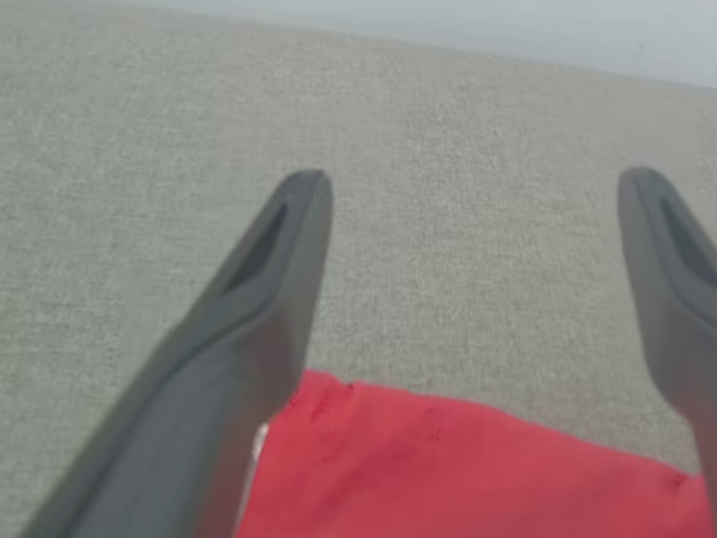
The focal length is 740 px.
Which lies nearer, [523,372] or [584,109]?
[523,372]

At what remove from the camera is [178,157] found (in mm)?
331

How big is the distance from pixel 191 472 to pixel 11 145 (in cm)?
29.3

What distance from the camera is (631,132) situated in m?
0.391

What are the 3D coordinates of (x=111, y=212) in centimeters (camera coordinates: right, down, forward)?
(-9.3, -2.3, 30.3)

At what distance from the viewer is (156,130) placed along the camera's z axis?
1.127 ft

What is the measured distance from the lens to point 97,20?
1.391ft

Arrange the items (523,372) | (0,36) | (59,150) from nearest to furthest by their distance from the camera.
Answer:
(523,372) < (59,150) < (0,36)

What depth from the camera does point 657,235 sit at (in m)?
0.085

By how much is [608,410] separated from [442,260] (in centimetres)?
8.6

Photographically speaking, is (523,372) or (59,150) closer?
(523,372)

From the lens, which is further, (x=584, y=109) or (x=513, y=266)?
(x=584, y=109)

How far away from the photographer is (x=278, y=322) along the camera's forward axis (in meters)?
0.085

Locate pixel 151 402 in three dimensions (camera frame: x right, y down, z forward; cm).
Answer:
(-1.8, 1.2, 7.5)

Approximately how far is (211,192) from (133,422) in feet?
0.823

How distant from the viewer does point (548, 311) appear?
28.8 centimetres

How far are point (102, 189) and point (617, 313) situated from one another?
0.690 feet

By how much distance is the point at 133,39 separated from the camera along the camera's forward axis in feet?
1.350

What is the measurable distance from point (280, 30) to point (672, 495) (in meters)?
0.346

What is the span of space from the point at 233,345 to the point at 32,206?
0.818 feet

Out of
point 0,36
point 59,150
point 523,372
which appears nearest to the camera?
point 523,372

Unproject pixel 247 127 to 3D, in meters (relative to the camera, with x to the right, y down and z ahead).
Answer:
(-0.052, -0.067, 0.354)

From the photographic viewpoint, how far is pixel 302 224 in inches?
3.67
